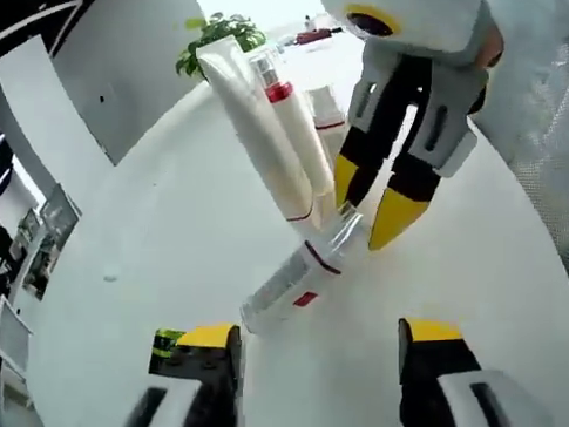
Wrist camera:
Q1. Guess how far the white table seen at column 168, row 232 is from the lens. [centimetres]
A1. 35 centimetres

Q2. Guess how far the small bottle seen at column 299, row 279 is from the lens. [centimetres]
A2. 16 centimetres

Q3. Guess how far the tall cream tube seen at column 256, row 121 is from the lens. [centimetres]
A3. 15 centimetres

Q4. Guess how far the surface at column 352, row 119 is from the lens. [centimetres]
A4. 16 centimetres

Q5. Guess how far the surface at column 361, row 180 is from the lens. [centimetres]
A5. 16 centimetres

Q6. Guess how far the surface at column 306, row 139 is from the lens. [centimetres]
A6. 22 centimetres

